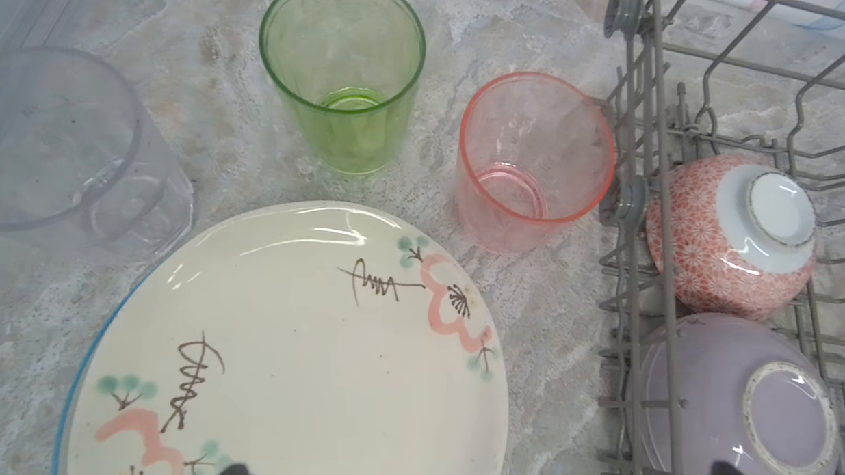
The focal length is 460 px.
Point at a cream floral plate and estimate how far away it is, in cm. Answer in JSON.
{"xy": [289, 372], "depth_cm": 24.0}
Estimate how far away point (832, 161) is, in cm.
39.3
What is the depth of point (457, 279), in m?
0.259
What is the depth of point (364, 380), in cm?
24.5
